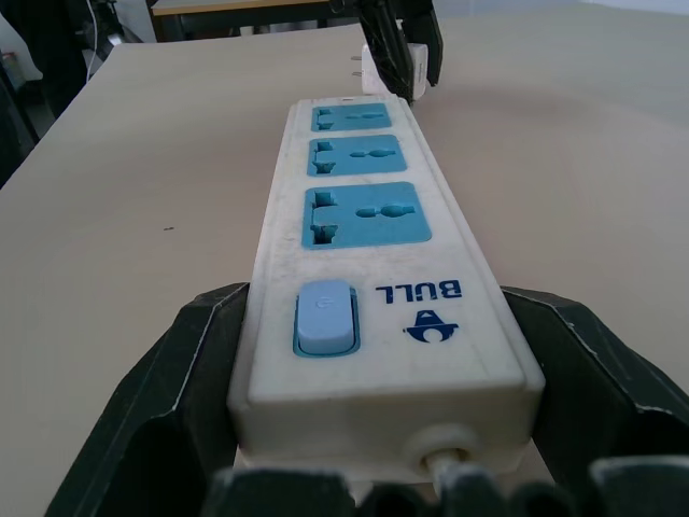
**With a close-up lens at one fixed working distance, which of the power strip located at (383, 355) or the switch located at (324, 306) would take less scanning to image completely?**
the switch

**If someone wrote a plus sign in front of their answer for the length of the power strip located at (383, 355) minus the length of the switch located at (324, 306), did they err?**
no

